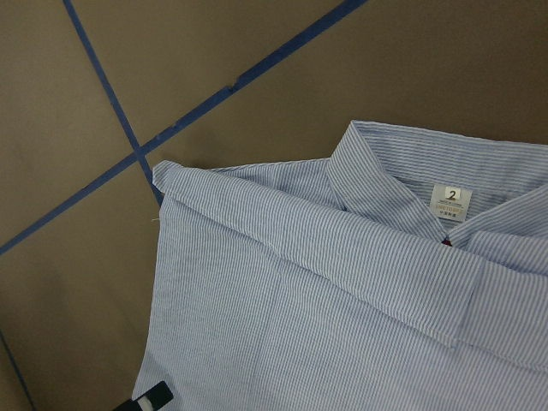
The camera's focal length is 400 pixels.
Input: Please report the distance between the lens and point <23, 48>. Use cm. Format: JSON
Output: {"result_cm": 45.4}
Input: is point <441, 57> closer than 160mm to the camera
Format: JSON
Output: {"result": false}
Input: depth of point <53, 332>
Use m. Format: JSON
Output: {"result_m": 0.521}
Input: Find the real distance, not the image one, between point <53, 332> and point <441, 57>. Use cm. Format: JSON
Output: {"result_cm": 54.8}
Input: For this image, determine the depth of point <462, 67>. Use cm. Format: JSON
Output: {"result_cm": 27.0}
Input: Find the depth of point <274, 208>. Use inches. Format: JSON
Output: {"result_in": 12.9}
